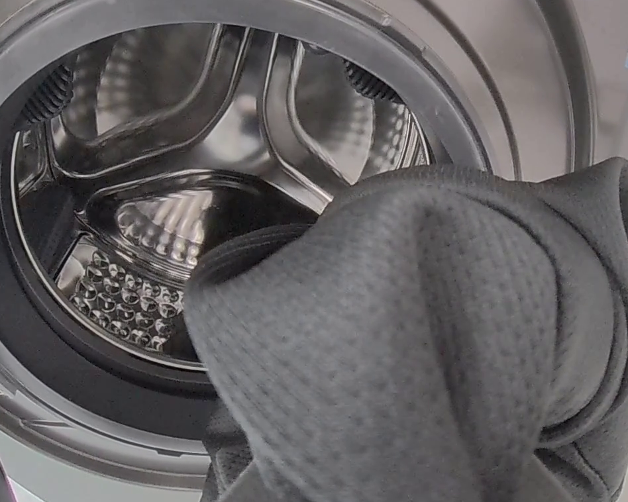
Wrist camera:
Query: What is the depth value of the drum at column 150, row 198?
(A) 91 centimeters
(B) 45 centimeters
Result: B
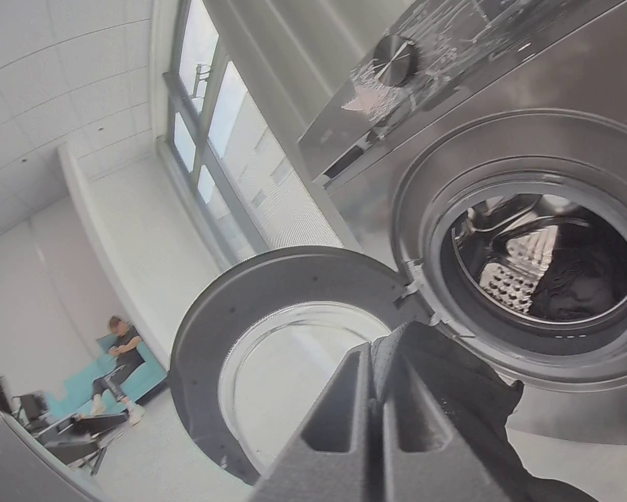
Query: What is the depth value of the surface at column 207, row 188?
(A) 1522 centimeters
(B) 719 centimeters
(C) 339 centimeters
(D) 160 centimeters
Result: C
